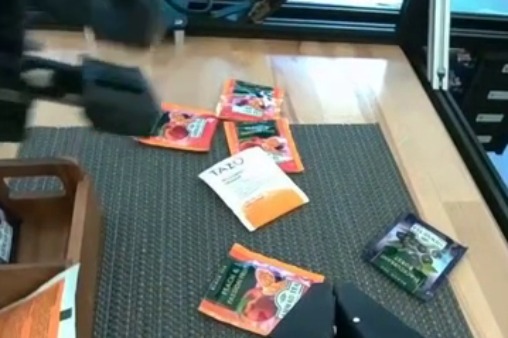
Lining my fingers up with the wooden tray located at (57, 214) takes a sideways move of 19 centimetres to the left.
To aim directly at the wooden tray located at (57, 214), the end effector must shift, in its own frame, down.
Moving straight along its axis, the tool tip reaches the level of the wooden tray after 24 centimetres.
